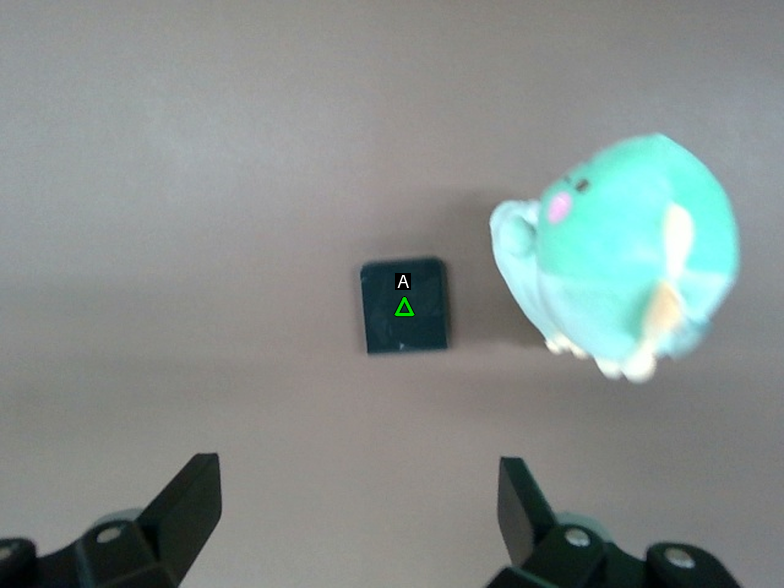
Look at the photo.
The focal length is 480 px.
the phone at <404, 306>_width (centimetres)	7.6
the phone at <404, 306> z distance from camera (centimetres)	42.0
